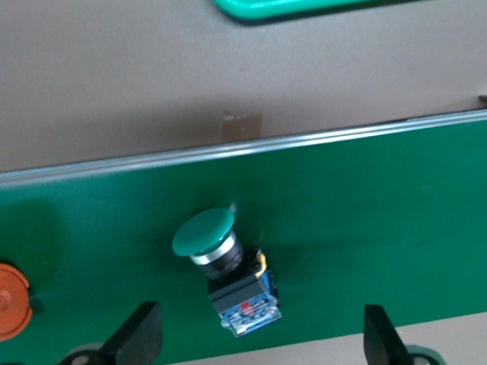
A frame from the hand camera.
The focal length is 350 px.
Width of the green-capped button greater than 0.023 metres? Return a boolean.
true
